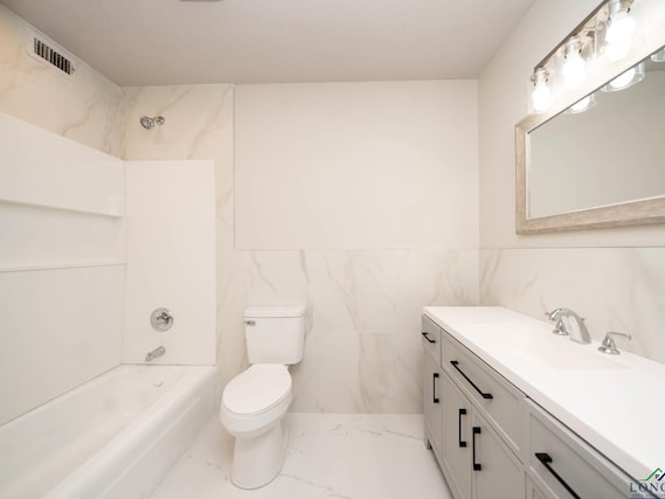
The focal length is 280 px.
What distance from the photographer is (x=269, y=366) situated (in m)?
1.76

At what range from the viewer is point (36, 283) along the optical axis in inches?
56.9

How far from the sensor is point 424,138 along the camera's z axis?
1966 mm

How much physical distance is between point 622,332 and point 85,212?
2.64 metres

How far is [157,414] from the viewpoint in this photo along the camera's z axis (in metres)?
1.40

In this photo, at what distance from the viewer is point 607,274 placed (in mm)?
989

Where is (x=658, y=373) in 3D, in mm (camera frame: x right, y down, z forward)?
(923, 350, 776)

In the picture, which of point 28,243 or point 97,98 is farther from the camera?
point 97,98

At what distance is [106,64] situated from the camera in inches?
71.6

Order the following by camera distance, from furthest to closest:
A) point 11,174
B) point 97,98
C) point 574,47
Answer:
point 97,98 → point 11,174 → point 574,47

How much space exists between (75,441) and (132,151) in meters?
1.84

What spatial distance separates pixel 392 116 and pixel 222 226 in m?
1.44

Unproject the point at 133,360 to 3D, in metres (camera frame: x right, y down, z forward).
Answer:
(-1.40, 0.79, 1.99)

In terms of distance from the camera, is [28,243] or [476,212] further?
[476,212]

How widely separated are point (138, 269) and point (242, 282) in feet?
2.45

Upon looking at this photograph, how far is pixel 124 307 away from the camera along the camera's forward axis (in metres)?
2.00

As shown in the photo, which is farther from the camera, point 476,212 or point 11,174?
point 476,212

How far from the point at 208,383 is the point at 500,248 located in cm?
210

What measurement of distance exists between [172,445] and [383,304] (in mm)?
1481

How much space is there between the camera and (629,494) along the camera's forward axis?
0.46 metres

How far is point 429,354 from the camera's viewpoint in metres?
1.56

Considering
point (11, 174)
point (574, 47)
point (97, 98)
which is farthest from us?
point (97, 98)

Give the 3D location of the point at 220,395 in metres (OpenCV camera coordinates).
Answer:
(-0.80, 1.05, 2.02)
